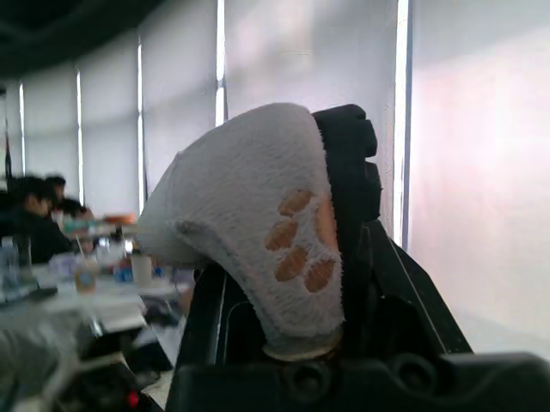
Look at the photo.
The scene depth at the spot at pixel 407,172 is 106.4 cm.
The spot at pixel 216,143 is at a depth of 6.9 cm.
In camera coordinates, the spot at pixel 317,114 has a depth of 7.3 cm.
The camera is separated from the spot at pixel 345,258 by 6.4 cm.
In camera coordinates, the spot at pixel 317,261 has a depth of 5.9 cm.
The scene depth at the spot at pixel 293,165 is 6.1 cm.
